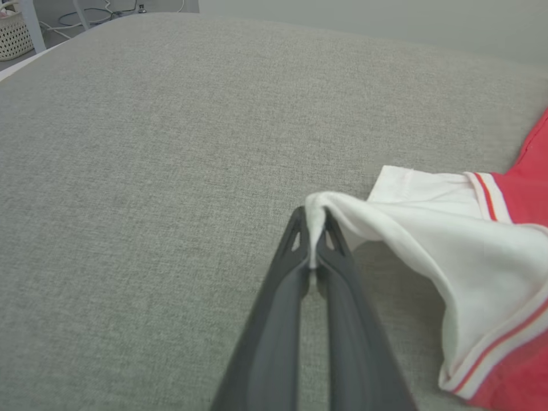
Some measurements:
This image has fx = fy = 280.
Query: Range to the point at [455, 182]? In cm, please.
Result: About 15.7 centimetres from the camera.
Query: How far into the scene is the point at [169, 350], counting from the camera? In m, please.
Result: I'd say 0.128 metres.
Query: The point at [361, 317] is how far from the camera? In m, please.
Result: Roughly 0.063 metres.
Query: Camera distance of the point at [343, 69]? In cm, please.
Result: It's about 26.2 centimetres away.
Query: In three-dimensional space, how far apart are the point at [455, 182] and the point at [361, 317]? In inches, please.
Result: About 5.3 inches, straight-line.
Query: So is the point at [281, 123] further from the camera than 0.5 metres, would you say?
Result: No
